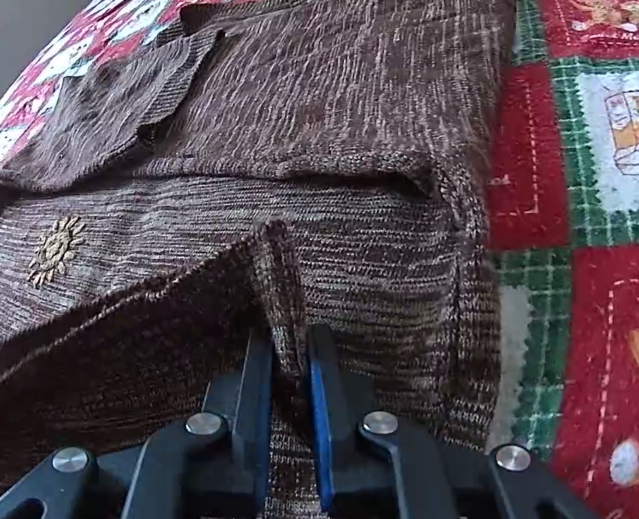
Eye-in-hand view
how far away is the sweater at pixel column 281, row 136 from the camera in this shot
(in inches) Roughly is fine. 7 inches.
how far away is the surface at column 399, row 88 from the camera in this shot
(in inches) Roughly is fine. 6 inches.
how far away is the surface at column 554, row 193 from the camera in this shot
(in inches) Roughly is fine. 5 inches.
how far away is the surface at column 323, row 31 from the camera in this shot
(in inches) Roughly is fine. 9 inches.
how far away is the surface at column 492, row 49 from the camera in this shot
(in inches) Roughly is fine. 6 inches.
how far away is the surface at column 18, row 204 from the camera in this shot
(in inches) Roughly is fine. 12 inches.
